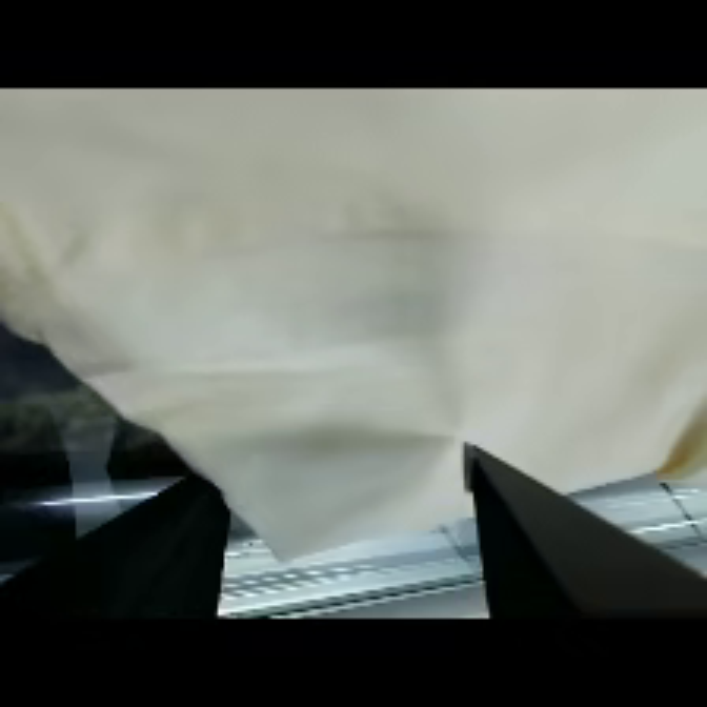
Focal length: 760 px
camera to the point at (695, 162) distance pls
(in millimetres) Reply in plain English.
In this image, the depth of the point at (695, 162) is roughly 169 mm.
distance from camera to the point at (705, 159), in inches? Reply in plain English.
From the lens, the point at (705, 159) is about 6.7 in away.
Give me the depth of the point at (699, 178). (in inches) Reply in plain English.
The camera is separated from the point at (699, 178) by 6.8 in.
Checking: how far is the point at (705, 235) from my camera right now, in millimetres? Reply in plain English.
The point at (705, 235) appears at a camera distance of 185 mm.
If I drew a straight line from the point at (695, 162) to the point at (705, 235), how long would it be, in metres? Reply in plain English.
The point at (695, 162) and the point at (705, 235) are 0.023 m apart.
